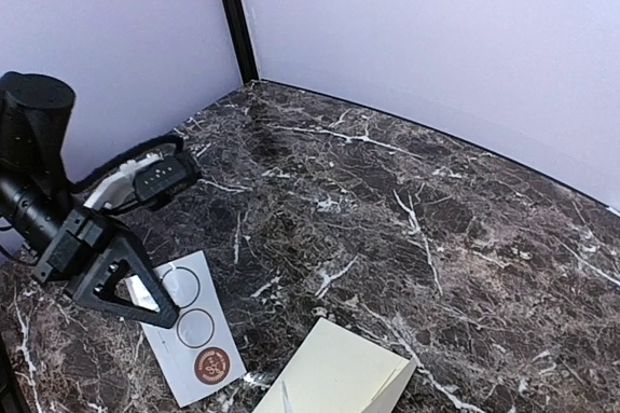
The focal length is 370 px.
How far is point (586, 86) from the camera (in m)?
0.355
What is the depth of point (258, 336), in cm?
37.5
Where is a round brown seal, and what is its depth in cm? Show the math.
Position in the image: (211, 367)
Edges: (194, 366), (230, 366)
Size in pixels = 230 − 194 = 36 px
Physical size ≈ 2.8 cm
Distance = focal length × physical size / size in pixels = 370 × 2.8 / 36 = 28.8 cm
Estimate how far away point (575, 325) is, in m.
0.315
